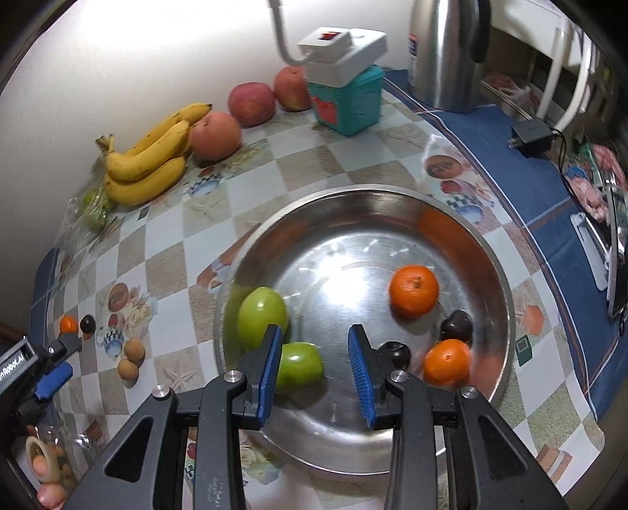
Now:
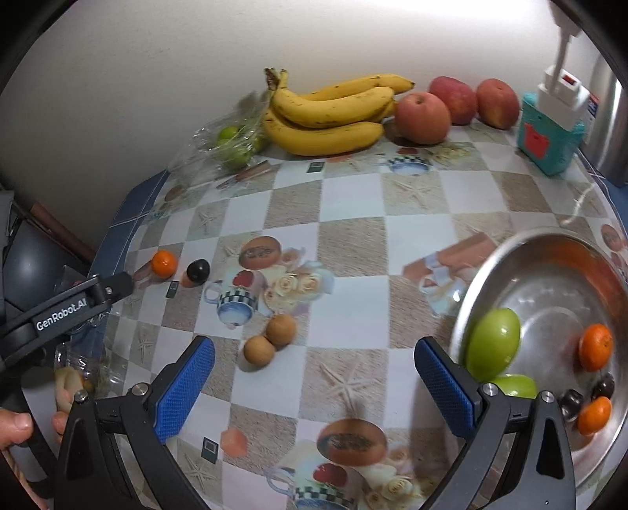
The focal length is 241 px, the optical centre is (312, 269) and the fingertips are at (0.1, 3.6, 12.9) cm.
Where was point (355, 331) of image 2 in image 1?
[175, 337]
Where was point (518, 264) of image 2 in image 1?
[287, 239]
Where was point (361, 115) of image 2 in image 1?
[165, 156]
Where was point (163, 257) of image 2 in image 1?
[67, 322]
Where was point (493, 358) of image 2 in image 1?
[255, 332]
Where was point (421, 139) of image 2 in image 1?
[215, 156]
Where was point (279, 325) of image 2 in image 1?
[128, 347]
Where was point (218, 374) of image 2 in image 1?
[118, 396]
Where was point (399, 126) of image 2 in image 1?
[196, 152]
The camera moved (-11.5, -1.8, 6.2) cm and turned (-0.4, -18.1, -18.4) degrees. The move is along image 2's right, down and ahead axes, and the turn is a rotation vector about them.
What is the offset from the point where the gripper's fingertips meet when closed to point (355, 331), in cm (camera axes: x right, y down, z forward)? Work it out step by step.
Same point in image 1: (175, 337)
Lens distortion: too large to triangulate
Estimated depth ≈ 18.2 cm
Right of the camera = (x − centre x) × depth / focal length = (355 − 312) × 18.2 / 241 = 3.2 cm
Down from the camera = (y − centre y) × depth / focal length = (331 − 269) × 18.2 / 241 = 4.7 cm
Offset = (right, down, depth) − fingertips = (3.2, 4.7, 18.2) − (0.1, 3.6, 12.9) = (3.1, 1.1, 5.3) cm
Between the fingers? no
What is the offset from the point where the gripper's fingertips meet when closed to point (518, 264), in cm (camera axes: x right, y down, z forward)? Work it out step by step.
Same point in image 1: (287, 239)
Lens distortion: too large to triangulate
Estimated depth ≈ 14.0 cm
Right of the camera ≈ 16.4 cm
Down from the camera ≈ -0.5 cm
Offset = (right, down, depth) − fingertips = (16.4, -0.5, 14.0) − (0.1, 3.6, 12.9) = (16.3, -4.1, 1.1) cm
Between the fingers? no
